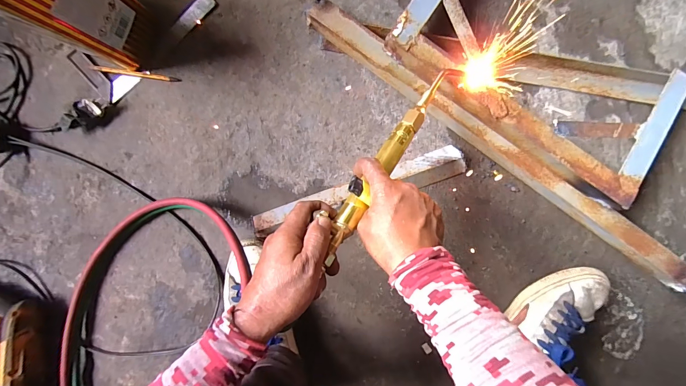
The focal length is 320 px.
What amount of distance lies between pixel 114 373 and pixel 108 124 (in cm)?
44.2

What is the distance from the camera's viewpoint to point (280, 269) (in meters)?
0.292

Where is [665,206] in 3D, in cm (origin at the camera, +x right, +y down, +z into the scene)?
(57.7, 2.4, 58.6)

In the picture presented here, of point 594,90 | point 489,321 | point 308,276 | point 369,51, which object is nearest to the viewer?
point 489,321

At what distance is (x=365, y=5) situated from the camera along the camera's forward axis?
0.562 metres

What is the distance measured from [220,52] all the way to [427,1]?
34.7 centimetres

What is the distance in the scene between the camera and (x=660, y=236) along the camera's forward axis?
58.5 cm

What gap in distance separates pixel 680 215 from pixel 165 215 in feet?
3.000

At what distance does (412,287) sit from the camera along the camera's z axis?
0.289 m

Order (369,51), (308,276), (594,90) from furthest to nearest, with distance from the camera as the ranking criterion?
(594,90)
(369,51)
(308,276)

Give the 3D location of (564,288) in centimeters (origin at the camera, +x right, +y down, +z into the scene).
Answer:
(33.0, 14.3, 48.5)

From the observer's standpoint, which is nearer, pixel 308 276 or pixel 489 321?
pixel 489 321

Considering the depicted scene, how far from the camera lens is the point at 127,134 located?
0.546 m

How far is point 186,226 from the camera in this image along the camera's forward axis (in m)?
0.554

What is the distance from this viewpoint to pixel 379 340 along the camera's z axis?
1.868 ft

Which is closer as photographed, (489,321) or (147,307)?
(489,321)

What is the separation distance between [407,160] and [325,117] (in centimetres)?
16.1

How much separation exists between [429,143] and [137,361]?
64.9 centimetres

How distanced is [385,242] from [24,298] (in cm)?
64.3

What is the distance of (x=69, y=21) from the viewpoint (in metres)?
0.386

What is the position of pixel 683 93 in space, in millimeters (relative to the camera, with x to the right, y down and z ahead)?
(559, -163, 539)

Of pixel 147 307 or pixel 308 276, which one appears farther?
pixel 147 307

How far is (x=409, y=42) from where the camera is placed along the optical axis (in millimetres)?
481
